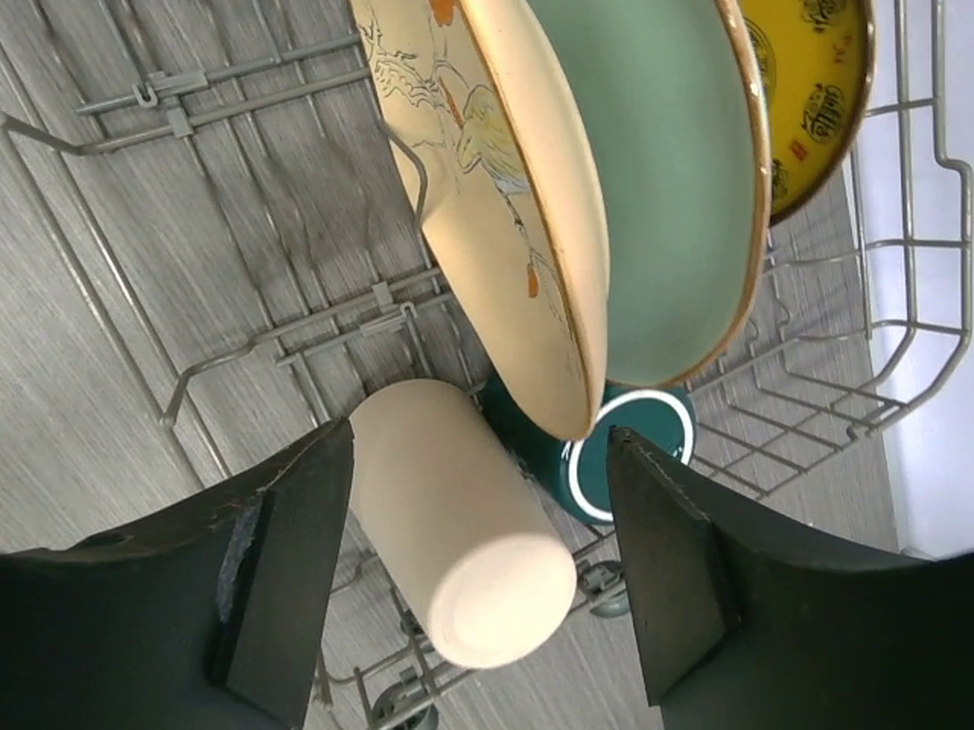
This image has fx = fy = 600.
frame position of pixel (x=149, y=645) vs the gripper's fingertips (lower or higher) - lower
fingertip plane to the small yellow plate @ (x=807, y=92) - 17 centimeters
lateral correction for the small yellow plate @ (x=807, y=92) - right
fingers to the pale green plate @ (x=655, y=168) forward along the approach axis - 9 centimeters
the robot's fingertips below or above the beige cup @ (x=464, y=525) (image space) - above
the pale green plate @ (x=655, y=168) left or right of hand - right
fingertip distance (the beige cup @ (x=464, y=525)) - 8 centimeters
